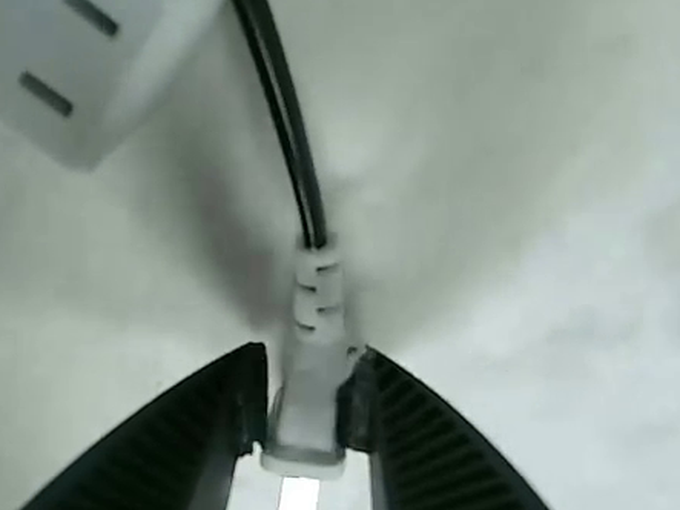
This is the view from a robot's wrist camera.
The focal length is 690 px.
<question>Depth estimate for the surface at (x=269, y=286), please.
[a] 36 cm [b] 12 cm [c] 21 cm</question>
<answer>b</answer>
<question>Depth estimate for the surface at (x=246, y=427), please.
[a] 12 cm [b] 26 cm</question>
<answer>a</answer>
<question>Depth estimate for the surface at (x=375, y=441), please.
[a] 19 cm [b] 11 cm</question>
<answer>b</answer>
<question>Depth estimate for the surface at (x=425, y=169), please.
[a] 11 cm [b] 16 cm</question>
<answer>a</answer>
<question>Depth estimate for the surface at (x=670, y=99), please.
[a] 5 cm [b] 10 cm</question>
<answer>b</answer>
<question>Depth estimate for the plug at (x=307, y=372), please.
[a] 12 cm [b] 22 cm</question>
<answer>a</answer>
